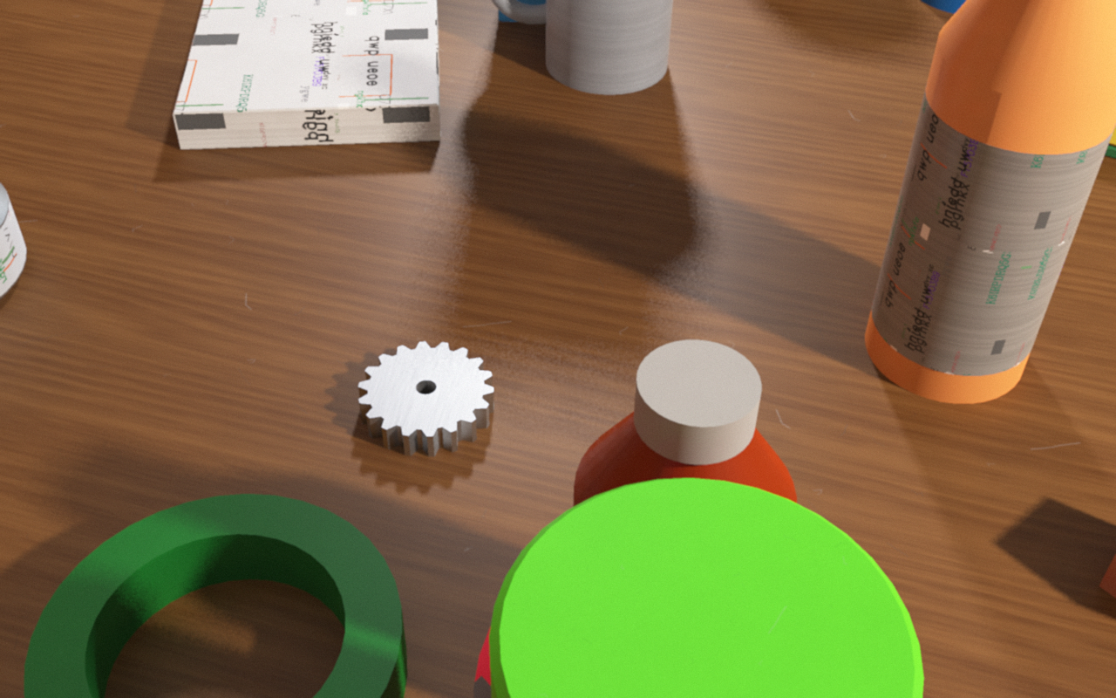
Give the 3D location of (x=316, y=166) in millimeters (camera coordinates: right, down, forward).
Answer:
(-115, -87, 589)

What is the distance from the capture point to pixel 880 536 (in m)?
0.428

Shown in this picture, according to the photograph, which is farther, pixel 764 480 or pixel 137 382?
pixel 137 382

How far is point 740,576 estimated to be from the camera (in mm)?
238

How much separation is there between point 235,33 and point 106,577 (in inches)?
13.75

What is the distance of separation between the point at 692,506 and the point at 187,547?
0.676ft

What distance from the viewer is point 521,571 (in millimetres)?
238

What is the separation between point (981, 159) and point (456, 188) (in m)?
0.254

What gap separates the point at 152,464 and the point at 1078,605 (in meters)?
0.326

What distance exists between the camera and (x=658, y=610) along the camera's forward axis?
0.232m

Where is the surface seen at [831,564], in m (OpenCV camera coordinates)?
(0.054, 0.042, 0.241)

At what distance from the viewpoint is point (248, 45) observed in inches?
24.81

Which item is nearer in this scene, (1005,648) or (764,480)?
(764,480)

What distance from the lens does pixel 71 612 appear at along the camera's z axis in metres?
0.372

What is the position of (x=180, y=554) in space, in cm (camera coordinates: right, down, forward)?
(-12.1, 6.6, 39.4)

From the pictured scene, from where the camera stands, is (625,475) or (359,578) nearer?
(625,475)

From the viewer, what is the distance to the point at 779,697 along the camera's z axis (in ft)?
0.719

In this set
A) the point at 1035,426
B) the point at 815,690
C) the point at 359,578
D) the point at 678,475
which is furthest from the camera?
the point at 1035,426

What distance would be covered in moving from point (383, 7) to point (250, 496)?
34.6 cm

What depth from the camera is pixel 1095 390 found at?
1.586 ft

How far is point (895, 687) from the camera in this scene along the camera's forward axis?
22.1cm

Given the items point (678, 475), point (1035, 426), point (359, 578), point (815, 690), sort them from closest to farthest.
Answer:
point (815, 690) → point (678, 475) → point (359, 578) → point (1035, 426)

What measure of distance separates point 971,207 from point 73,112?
0.440 m
